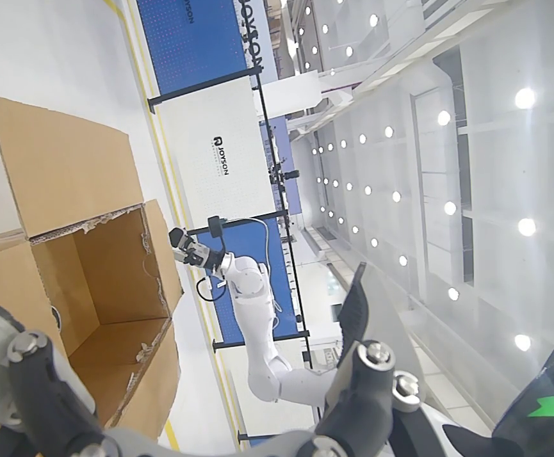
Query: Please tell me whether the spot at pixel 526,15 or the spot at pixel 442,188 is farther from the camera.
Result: The spot at pixel 442,188
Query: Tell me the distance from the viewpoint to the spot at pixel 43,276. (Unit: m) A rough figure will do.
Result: About 0.4 m
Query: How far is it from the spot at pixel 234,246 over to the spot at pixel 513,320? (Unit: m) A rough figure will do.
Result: About 4.1 m
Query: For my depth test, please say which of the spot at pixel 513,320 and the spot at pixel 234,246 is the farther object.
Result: The spot at pixel 513,320
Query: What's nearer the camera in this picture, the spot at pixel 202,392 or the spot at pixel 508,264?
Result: The spot at pixel 202,392
